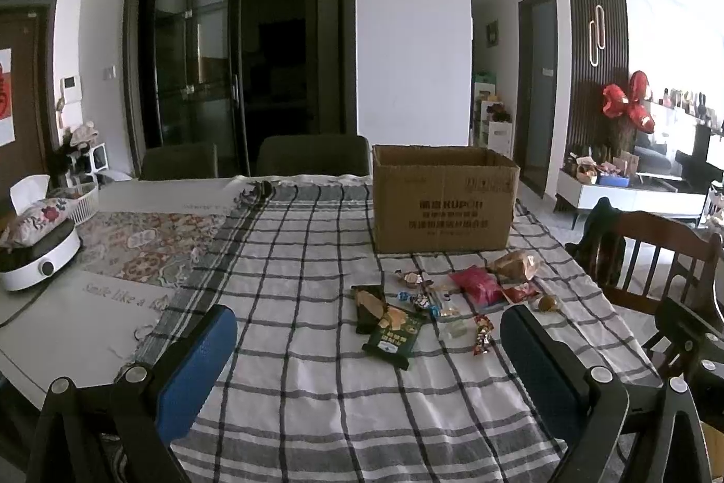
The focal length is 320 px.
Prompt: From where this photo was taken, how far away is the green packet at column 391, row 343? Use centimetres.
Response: roughly 32.2 centimeters

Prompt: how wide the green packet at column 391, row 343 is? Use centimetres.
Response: roughly 4.7 centimeters

